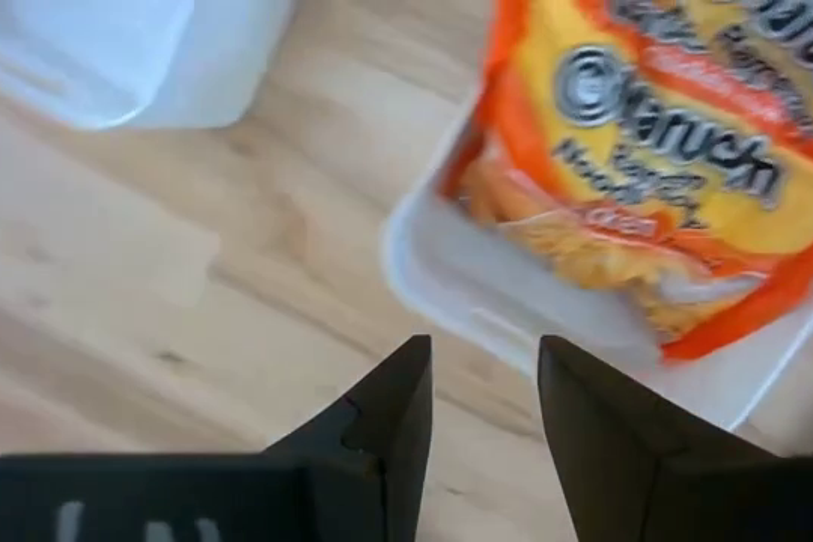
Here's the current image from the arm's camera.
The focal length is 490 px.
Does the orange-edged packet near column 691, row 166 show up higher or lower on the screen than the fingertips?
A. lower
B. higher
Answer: B. higher
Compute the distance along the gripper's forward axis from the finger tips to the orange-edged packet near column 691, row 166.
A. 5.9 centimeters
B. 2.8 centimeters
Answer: A. 5.9 centimeters
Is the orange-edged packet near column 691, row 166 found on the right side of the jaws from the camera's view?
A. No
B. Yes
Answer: B. Yes
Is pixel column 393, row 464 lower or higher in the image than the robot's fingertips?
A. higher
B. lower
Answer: B. lower
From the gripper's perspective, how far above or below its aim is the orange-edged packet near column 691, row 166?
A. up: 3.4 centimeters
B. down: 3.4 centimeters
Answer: A. up: 3.4 centimeters
